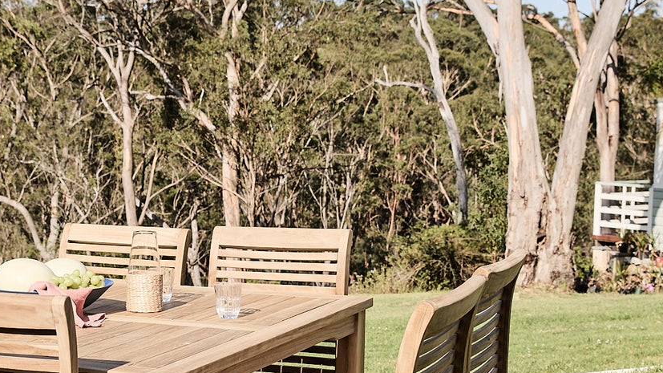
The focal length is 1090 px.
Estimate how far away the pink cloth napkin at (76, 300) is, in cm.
386.3
